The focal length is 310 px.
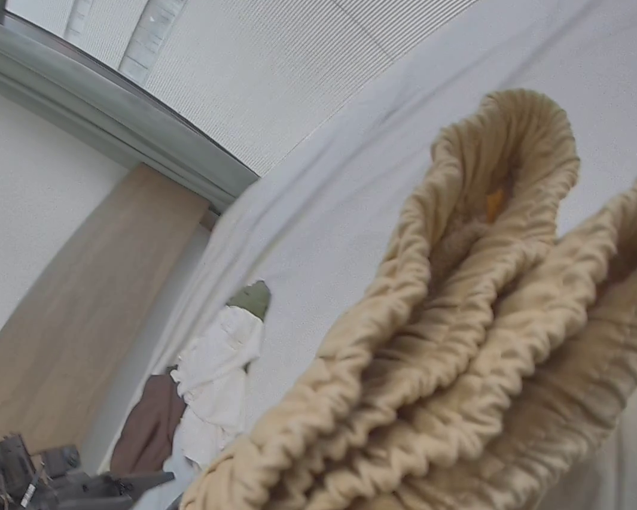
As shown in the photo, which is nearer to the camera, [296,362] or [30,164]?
[296,362]

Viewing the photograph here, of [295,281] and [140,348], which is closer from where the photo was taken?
[295,281]

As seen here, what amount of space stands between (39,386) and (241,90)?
50.73 inches

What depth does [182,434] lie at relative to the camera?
37.5cm

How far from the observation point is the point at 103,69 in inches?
42.67

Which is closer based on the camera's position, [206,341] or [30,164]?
[206,341]

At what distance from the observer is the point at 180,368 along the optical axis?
1.833 feet

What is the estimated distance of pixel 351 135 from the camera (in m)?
0.738

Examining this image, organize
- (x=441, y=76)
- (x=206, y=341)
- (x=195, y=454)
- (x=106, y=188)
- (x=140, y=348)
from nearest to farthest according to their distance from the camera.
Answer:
(x=195, y=454) < (x=206, y=341) < (x=441, y=76) < (x=140, y=348) < (x=106, y=188)

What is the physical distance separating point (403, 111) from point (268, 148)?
0.856m

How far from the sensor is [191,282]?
3.507ft

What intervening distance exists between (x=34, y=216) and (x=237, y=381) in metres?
1.084

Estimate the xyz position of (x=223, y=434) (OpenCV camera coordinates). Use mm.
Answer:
(-121, 237, 353)

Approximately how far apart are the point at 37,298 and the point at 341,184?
96.8cm

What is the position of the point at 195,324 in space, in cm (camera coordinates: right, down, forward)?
(-31.6, 17.2, 74.4)

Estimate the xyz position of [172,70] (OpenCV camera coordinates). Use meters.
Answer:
(-0.555, -0.798, 1.149)

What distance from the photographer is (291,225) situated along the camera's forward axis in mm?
651

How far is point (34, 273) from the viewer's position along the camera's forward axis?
0.774m

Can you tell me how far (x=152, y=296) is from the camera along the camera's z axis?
101.7 centimetres

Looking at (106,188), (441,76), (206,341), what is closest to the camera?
(206,341)

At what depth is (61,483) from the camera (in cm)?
17.7

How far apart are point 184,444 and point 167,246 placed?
0.972 m

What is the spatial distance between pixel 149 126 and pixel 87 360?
0.953m
